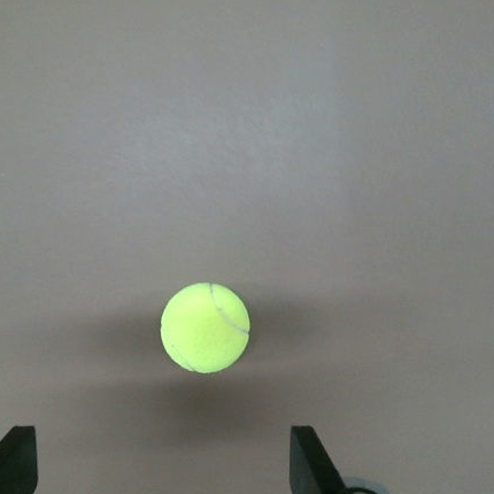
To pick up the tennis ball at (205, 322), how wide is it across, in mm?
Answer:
65 mm, roughly.
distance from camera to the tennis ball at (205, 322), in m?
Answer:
Close to 0.327 m.
